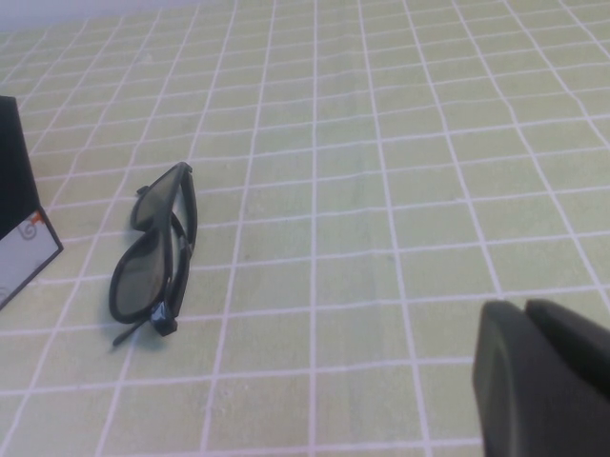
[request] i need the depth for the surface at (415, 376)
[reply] 10.8 inches
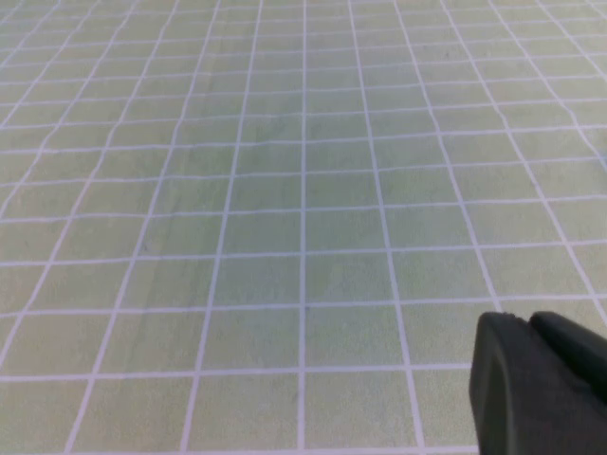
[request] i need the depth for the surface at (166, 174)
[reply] 15.9 inches
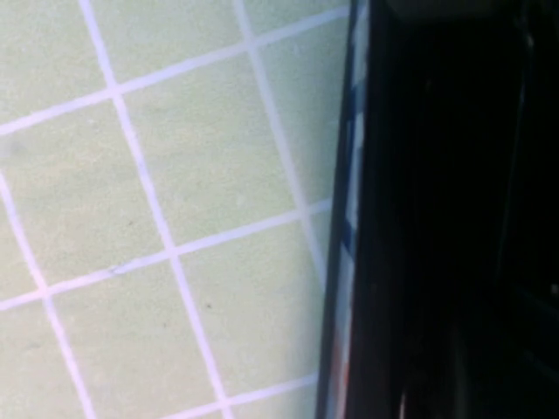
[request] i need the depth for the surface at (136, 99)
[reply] 5.9 inches
